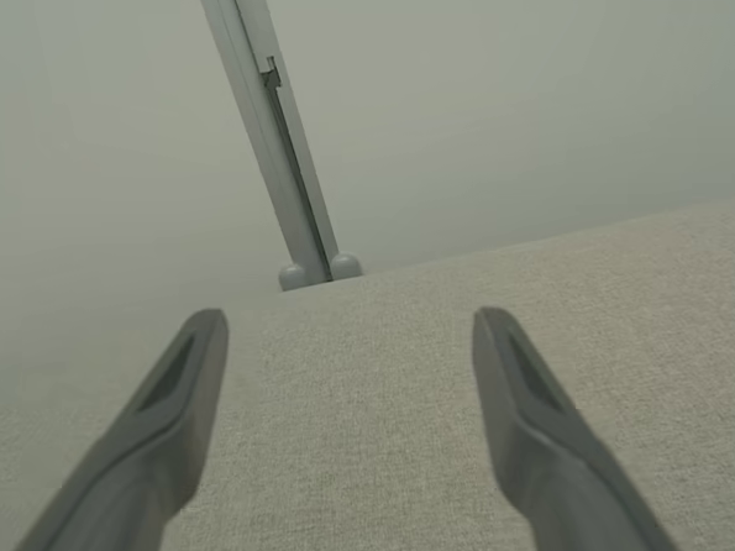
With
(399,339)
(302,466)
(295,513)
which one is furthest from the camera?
(399,339)

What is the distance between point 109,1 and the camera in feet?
2.161

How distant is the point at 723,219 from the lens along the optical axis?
43.2 cm

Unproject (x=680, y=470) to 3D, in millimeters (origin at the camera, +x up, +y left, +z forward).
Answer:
(-78, -125, 249)

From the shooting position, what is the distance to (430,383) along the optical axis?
32.6 centimetres

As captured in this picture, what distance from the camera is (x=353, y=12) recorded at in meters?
0.661

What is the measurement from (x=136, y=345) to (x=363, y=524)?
0.889 feet

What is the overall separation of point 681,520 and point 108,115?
71.1cm

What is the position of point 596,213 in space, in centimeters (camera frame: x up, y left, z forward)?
(7.7, -28.1, 76.7)

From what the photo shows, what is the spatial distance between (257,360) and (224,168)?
1.396ft

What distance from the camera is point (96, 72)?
696mm

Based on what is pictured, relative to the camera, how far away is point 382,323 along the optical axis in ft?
1.301

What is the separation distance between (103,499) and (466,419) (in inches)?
9.67

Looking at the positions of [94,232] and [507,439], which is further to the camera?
[94,232]

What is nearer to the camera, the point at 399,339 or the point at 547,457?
the point at 547,457

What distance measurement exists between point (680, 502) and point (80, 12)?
0.722m

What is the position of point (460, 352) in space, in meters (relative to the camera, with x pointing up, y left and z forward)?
(-0.043, -0.051, 0.346)

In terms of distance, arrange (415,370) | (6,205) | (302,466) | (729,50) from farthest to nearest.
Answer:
1. (6,205)
2. (729,50)
3. (415,370)
4. (302,466)

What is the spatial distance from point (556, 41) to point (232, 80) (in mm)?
364

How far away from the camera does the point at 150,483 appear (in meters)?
0.073

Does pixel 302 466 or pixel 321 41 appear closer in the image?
pixel 302 466

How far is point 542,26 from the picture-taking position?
664 millimetres

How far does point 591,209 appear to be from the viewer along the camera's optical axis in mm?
767
